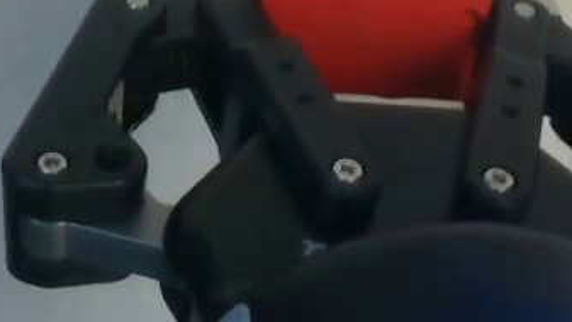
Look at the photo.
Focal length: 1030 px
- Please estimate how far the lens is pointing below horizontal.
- Approx. 54 deg.
